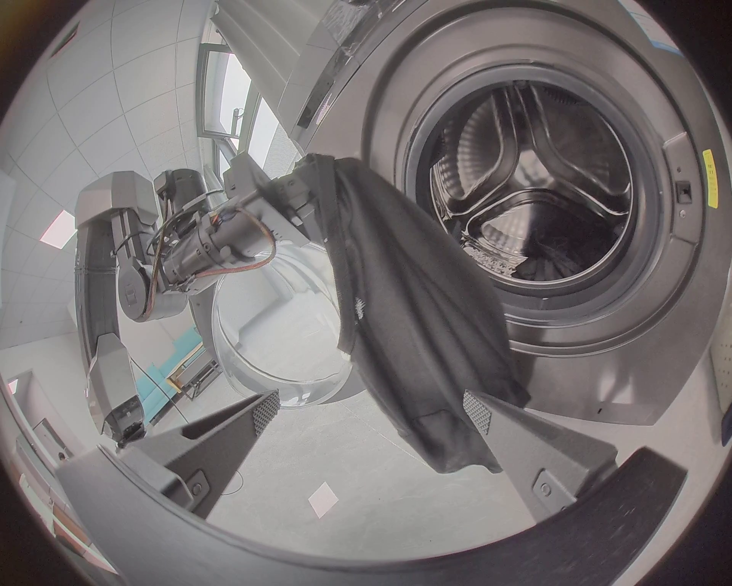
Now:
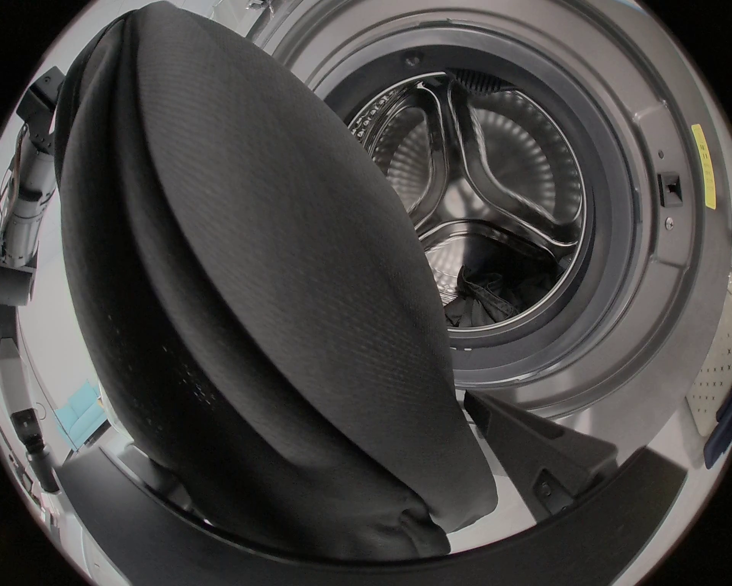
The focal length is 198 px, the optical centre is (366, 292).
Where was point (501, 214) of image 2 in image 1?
[563, 185]
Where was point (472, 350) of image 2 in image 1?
[547, 299]
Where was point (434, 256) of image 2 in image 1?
[503, 221]
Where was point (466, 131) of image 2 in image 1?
[530, 109]
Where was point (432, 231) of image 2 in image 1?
[502, 200]
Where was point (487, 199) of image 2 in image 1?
[552, 172]
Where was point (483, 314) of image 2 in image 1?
[554, 270]
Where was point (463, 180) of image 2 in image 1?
[531, 154]
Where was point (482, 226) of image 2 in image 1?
[547, 195]
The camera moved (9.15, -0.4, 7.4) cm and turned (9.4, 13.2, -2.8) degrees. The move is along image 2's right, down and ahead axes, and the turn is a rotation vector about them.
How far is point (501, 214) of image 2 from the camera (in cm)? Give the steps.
Same point in image 1: (563, 185)
Lens distortion: too large to triangulate
Estimated depth ≈ 31.5 cm
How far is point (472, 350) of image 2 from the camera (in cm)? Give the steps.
Same point in image 1: (547, 299)
Lens distortion: too large to triangulate
Estimated depth ≈ 22.4 cm
